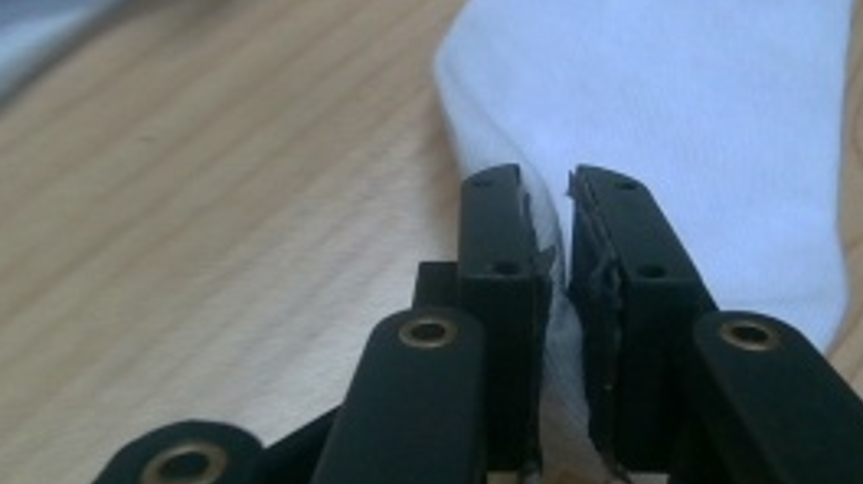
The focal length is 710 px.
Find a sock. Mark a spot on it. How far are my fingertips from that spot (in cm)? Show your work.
Where the fingertips would meet: at (563, 258), depth ≈ 11.2 cm
Sock: at (642, 57), depth ≈ 14.8 cm
Forward = object depth − fingertip depth = 14.8 − 11.2 = 3.6 cm
Right of the fingertips ≈ 2.0 cm
Down from the fingertips ≈ -4.1 cm
Distance = √(forward² + right² + down²) = √(3.6² + 2.0² + (-4.1)²) = 5.8 cm
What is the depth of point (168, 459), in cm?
6.1
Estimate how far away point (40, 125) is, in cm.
12.5
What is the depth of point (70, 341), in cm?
10.8
